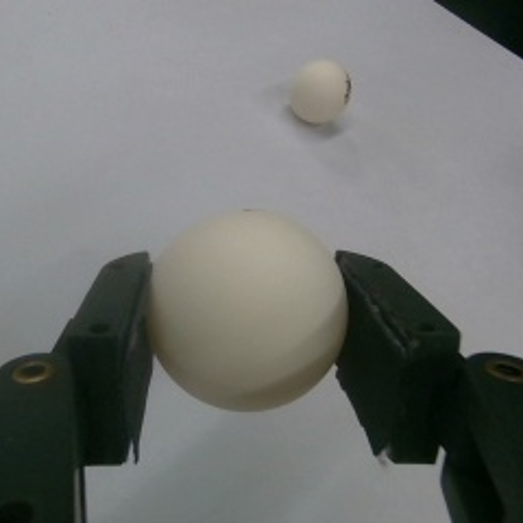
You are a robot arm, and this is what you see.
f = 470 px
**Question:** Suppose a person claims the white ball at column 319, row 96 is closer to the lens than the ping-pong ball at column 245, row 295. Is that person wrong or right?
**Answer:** Wrong

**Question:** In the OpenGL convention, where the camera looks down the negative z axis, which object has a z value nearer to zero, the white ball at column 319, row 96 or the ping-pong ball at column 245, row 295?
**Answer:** The ping-pong ball

